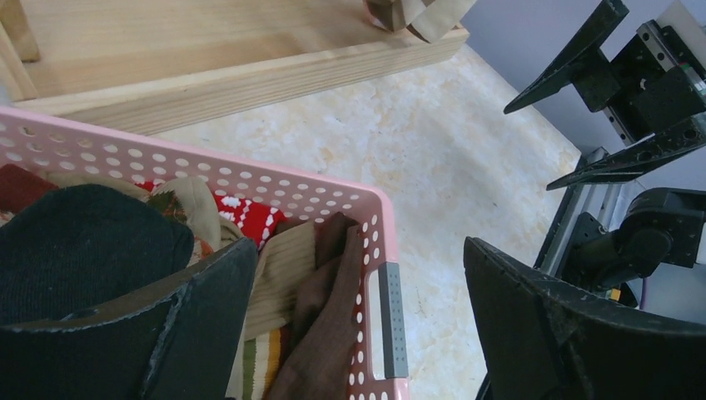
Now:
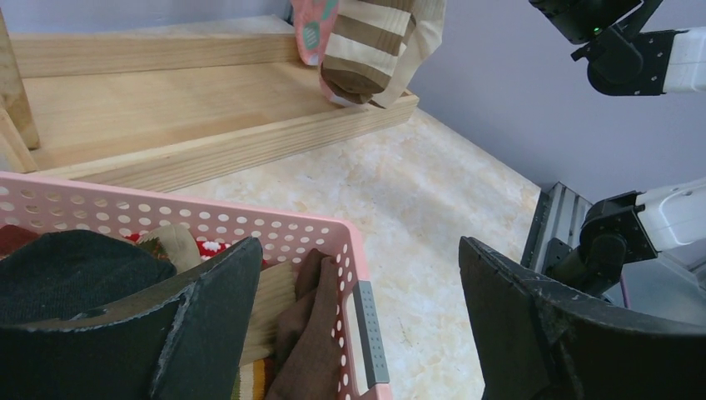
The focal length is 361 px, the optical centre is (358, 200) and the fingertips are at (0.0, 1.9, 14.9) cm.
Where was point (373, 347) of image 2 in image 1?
[395, 338]
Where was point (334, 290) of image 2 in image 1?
[358, 264]
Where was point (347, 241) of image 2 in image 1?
[378, 212]
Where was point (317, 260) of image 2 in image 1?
[342, 226]
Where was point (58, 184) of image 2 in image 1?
[62, 125]
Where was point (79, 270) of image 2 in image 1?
[88, 238]
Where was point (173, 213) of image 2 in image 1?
[191, 166]
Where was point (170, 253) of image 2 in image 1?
[186, 210]
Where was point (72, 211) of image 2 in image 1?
[78, 153]
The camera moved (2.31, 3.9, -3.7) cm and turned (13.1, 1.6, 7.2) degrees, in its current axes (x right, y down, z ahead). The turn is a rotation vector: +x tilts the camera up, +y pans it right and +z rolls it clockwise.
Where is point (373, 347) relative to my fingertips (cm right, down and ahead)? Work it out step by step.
In image 1: (395, 338)
Lens distortion: small
Corrected for the turn = (395, 338) rotated by (-13.1, -1.6, -7.2) degrees = (413, 437)
Disparity in y = 437 - 347 = 90 px
Pixels from centre = 437 - 200 = 237 px
Depth = (focal length × move down - pixels from centre × move ahead) / disparity = (361 × 3.9 - 237 × (-3.7)) / 90 = (1407.9 - (-876.9)) / 90 = 2284.8 / 90 = 25.4 cm
Right of the camera = (x - centre x) × depth / focal length = (373 - 358) × 25.4 / 361 = 1.1 cm
Down from the camera = (y - centre y) × depth / focal length = (347 - 200) × 25.4 / 361 = 10.3 cm
Offset = (right, down, depth) - fingertips = (1.1, 10.3, 25.4) - (0.0, 1.9, 14.9) = (1.1, 8.4, 10.5) cm
Between the fingers? no
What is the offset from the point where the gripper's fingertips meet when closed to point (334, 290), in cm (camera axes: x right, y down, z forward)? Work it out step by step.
In image 1: (358, 264)
Lens distortion: small
Corrected for the turn = (358, 264) rotated by (-13.1, -1.6, -7.2) degrees = (362, 354)
Disparity in y = 354 - 290 = 64 px
Pixels from centre = 354 - 200 = 154 px
Depth = (focal length × move down - pixels from centre × move ahead) / disparity = (361 × 3.9 - 154 × (-3.7)) / 64 = (1407.9 - (-569.8)) / 64 = 1977.7 / 64 = 30.9 cm
Right of the camera = (x - centre x) × depth / focal length = (334 - 358) × 30.9 / 361 = -2.1 cm
Down from the camera = (y - centre y) × depth / focal length = (290 - 200) × 30.9 / 361 = 7.7 cm
Offset = (right, down, depth) - fingertips = (-2.1, 7.7, 30.9) - (0.0, 1.9, 14.9) = (-2.1, 5.8, 16.0) cm
Between the fingers? no
